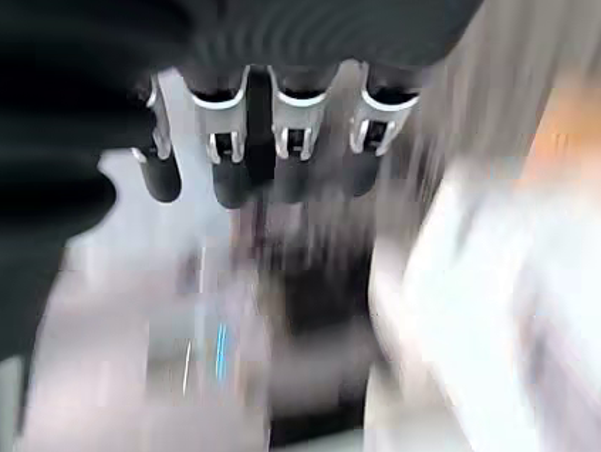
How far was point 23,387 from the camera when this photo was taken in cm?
9.3

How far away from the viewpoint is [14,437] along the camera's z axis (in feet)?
0.304

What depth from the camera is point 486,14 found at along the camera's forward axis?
0.834 m

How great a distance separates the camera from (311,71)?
0.379 feet

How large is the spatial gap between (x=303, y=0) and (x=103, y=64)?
3.6 centimetres

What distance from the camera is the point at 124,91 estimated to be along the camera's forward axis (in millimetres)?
64

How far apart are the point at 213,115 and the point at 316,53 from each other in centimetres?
6.2

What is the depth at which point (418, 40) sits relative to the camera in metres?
0.095

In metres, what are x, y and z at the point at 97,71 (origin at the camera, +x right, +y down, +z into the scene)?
(-0.027, -0.021, 0.060)

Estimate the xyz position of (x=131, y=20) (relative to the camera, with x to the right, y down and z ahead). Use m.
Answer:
(-0.022, -0.027, 0.060)

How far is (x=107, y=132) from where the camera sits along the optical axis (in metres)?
0.062

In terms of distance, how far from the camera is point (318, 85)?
0.142m

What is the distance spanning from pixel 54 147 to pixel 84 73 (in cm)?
1.1

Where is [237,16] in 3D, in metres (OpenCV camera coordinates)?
(-0.011, -0.034, 0.077)

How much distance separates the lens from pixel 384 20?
8.7 cm

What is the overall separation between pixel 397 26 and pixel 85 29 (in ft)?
0.185

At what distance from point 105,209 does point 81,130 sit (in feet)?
0.045
